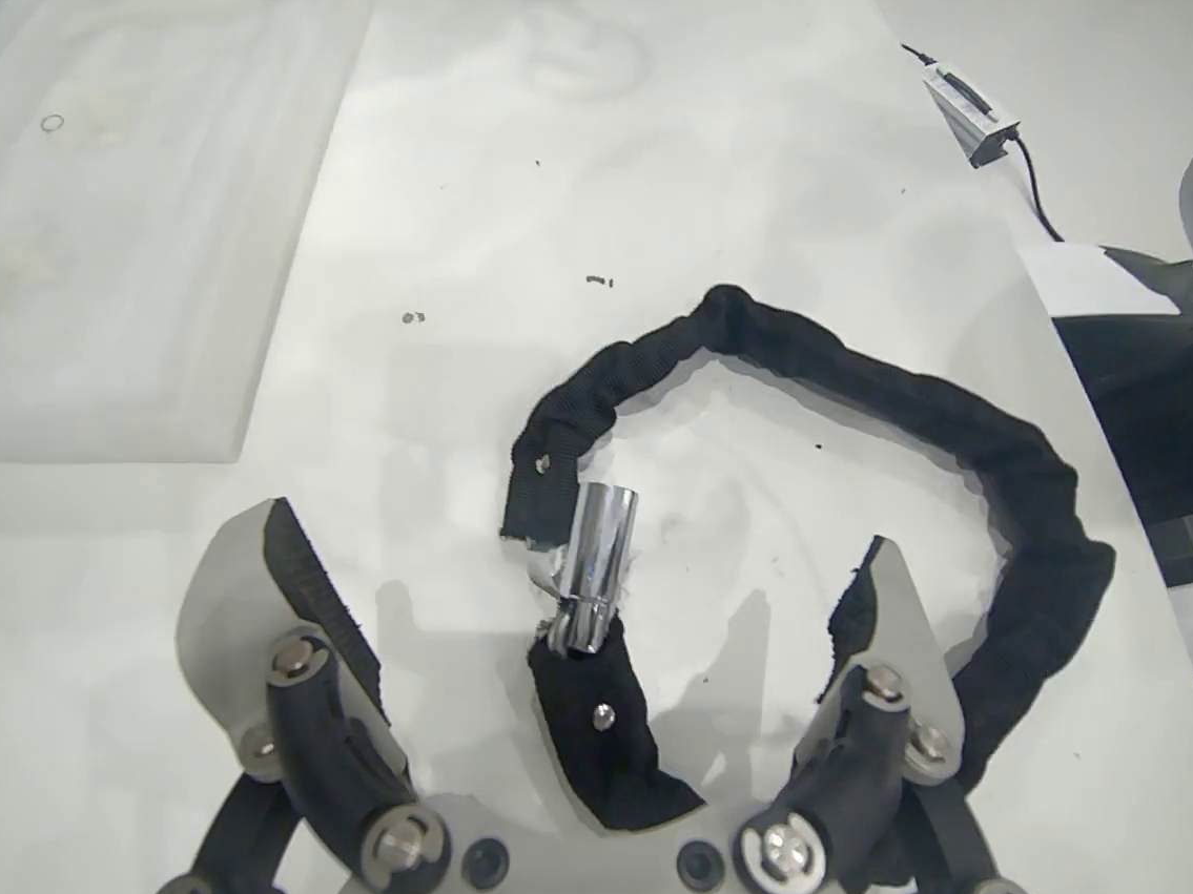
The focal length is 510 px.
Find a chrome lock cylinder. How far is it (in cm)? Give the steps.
Position in the image: (598, 561)
Endpoints: (571, 651), (610, 485)
Apparent size = √((610 − 571)² + (651 − 485)²) = 171 px
Physical size ≈ 4.9 cm
Depth = focal length × physical size ÷ apparent size = 510 × 4.9 ÷ 171 = 14.6 cm
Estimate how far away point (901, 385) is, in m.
0.183
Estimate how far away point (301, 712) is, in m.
0.071
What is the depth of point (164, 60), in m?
0.223
